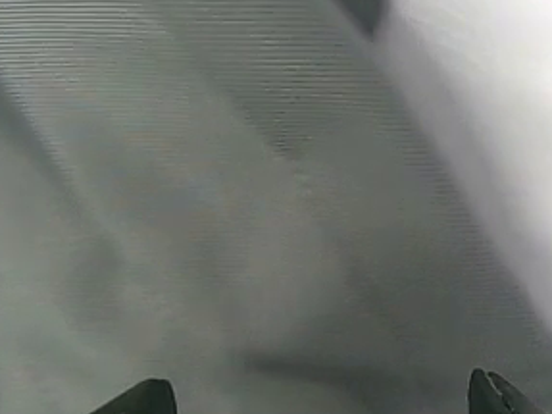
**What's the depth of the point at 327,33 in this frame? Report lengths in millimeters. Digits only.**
156

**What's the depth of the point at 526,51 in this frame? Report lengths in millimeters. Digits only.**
163

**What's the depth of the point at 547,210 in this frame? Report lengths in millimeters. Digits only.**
167

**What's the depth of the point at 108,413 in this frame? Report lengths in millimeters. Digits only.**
120

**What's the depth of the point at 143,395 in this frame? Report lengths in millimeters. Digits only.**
130

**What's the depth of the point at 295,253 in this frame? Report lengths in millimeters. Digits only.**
167

